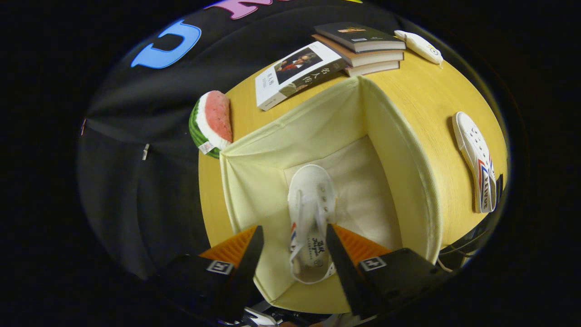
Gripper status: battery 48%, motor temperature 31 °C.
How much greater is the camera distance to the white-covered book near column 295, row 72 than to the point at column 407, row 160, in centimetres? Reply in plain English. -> Around 18.5 centimeters, I think.
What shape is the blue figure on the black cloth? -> It is shaped like the letter U.
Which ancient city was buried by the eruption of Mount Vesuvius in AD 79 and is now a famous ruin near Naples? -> The city was Pompeii.
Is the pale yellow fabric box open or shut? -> The box is open at the top.
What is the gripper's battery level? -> The battery level is 48%.
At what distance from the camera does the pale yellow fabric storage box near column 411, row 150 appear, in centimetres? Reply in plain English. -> 9.4 centimeters, roughly.
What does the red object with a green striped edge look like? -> It looks like a slice of watermelon.
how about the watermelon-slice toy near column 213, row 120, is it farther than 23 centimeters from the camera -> yes
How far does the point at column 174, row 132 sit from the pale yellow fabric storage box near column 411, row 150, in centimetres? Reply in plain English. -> It comes to 98.2 centimeters.
